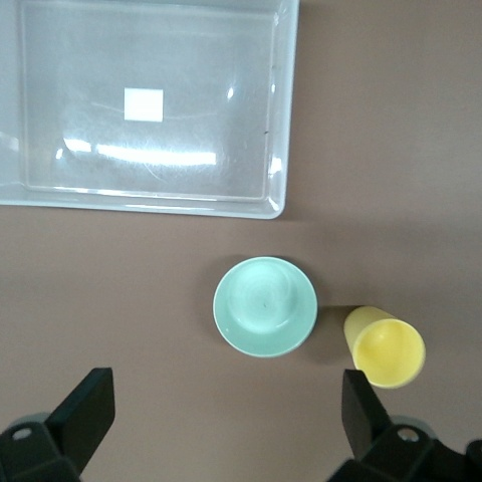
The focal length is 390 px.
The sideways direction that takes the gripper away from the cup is left.
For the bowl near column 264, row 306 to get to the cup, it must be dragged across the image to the right.
